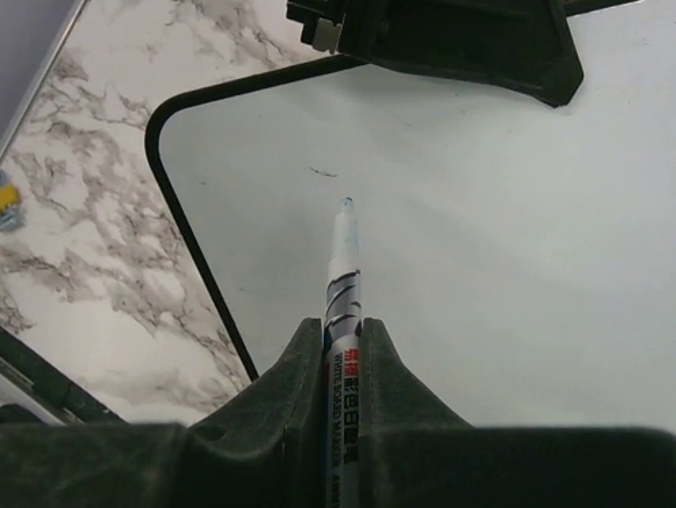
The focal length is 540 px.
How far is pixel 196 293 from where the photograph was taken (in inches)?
17.04

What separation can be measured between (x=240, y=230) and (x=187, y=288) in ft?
0.691

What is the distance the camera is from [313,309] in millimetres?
265

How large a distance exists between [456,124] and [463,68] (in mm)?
35

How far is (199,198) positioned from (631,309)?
0.680 ft

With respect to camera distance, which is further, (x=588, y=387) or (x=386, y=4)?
(x=588, y=387)

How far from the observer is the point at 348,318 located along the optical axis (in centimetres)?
13.2

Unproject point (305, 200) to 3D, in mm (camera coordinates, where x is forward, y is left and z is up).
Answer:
(232, 14, 23)

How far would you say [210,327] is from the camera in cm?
42.5

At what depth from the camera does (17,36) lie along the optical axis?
0.514 metres

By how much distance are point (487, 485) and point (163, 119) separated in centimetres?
21.2

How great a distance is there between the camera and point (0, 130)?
544 millimetres

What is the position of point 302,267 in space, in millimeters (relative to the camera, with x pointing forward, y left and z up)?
(252, 16, -6)

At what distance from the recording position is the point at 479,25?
0.166m

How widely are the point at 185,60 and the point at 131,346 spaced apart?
244 mm

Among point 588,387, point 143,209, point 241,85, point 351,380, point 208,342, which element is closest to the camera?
point 351,380

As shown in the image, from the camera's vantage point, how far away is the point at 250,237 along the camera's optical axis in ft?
0.803

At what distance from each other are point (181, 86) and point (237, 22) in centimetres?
7.1

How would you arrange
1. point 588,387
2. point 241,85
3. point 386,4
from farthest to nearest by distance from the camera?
point 588,387 > point 241,85 > point 386,4

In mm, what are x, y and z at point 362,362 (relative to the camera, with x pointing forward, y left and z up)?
(111, -5, -23)

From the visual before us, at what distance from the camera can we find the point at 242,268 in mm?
255

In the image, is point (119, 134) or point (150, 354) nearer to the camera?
point (150, 354)

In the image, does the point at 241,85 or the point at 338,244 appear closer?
the point at 338,244
